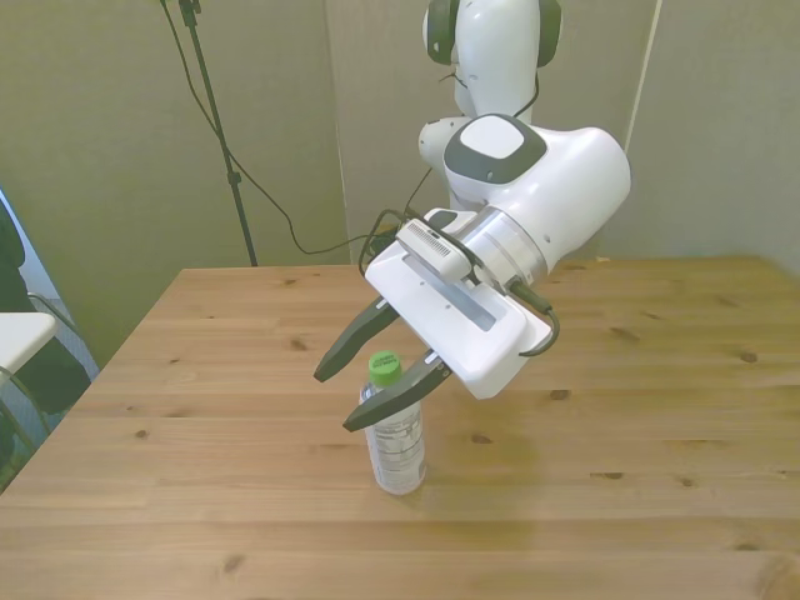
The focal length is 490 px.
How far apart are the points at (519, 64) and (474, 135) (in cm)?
18.5
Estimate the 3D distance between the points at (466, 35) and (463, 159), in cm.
23.1
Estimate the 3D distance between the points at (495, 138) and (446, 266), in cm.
13.2
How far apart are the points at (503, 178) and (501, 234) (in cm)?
6.1
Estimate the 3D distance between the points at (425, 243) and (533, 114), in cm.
27.5
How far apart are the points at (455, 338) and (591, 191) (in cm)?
17.5
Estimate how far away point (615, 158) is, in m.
0.431
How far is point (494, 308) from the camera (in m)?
0.401
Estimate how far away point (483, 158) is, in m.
0.452
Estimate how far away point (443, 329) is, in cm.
41.2
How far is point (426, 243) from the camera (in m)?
0.474
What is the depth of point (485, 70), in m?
0.602
